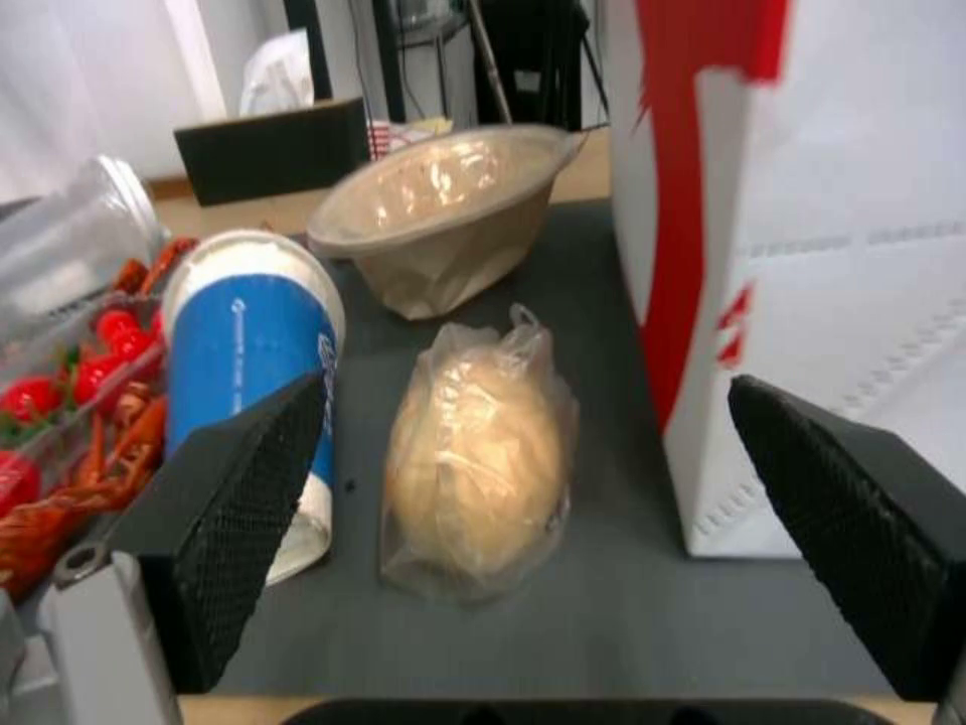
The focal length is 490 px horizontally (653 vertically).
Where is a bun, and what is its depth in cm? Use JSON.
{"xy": [474, 457], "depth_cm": 18.2}
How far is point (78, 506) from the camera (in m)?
0.239
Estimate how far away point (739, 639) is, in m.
0.171
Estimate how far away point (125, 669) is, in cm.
6.0
